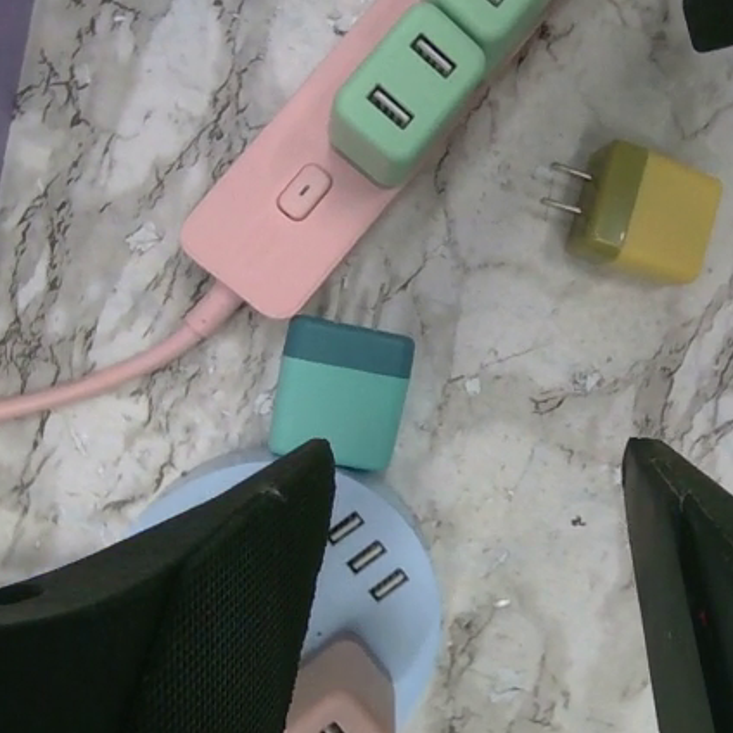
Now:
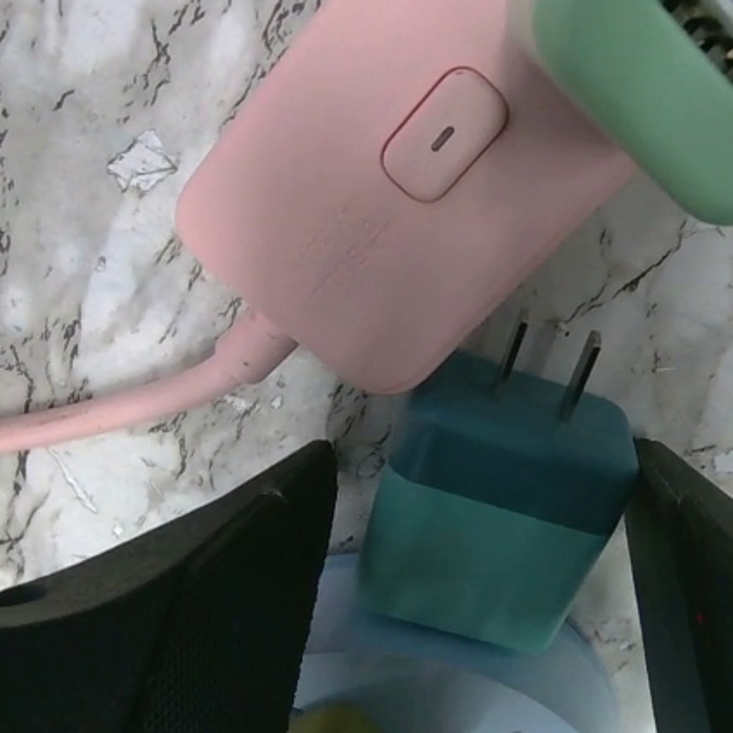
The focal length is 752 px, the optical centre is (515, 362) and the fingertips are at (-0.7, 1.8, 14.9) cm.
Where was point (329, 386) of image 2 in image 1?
[243, 356]
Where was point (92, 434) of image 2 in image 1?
[94, 395]
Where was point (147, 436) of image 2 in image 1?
[128, 399]
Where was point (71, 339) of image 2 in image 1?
[89, 339]
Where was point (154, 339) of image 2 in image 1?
[140, 335]
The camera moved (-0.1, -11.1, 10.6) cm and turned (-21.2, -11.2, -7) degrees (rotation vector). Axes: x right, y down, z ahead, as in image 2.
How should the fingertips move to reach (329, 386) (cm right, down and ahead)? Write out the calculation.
In image 1: (243, 356)
Lens distortion: small
Corrected for the turn = (243, 356) rotated by (21.2, 11.2, 7) degrees = (407, 45)
Shift in y = 45 - 386 = -341 px
Pixels from centre = 45 - 362 = -317 px
Depth = (focal length * move down - pixels from centre * move ahead) / shift = (752 * (-11.1) - (-317) * 10.6) / (-341) = (-8347.2 - (-3360.2)) / (-341) = -4987 / (-341) = 14.6 cm
Right of the camera = (x - centre x) * depth / focal length = (329 - 515) * 14.6 / 752 = -3.6 cm
Down from the camera = (y - centre y) * depth / focal length = (386 - 362) * 14.6 / 752 = 0.5 cm
From the fingertips = (right, down, depth) - fingertips = (-3.6, 0.5, 14.6) - (-0.7, 1.8, 14.9) = (-2.9, -1.3, -0.3) cm
Between the fingers? maybe
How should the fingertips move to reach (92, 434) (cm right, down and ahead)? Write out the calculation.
In image 1: (94, 395)
Lens distortion: small
Corrected for the turn = (94, 395) rotated by (21.2, 11.2, 7) degrees = (267, 74)
Shift in y = 74 - 434 = -360 px
Pixels from centre = 74 - 362 = -288 px
Depth = (focal length * move down - pixels from centre * move ahead) / shift = (752 * (-11.1) - (-288) * 10.6) / (-360) = (-8347.2 - (-3052.8)) / (-360) = -5294.4 / (-360) = 14.7 cm
Right of the camera = (x - centre x) * depth / focal length = (92 - 515) * 14.7 / 752 = -8.3 cm
Down from the camera = (y - centre y) * depth / focal length = (434 - 362) * 14.7 / 752 = 1.4 cm
From the fingertips = (right, down, depth) - fingertips = (-8.3, 1.4, 14.7) - (-0.7, 1.8, 14.9) = (-7.6, -0.4, -0.2) cm
Between the fingers? no
